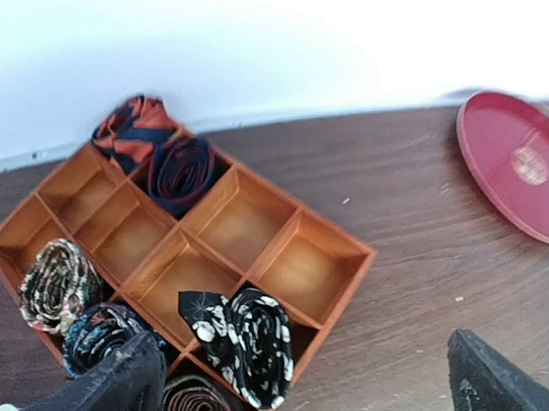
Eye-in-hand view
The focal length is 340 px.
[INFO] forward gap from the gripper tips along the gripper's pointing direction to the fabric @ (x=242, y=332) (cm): 10.4
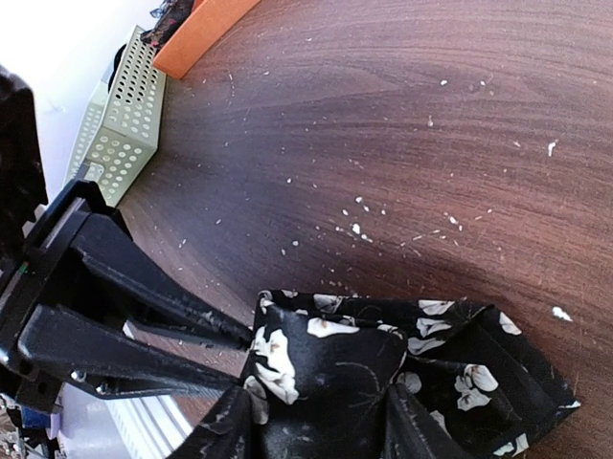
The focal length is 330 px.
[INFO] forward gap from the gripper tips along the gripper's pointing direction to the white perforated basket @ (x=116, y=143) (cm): 27.6
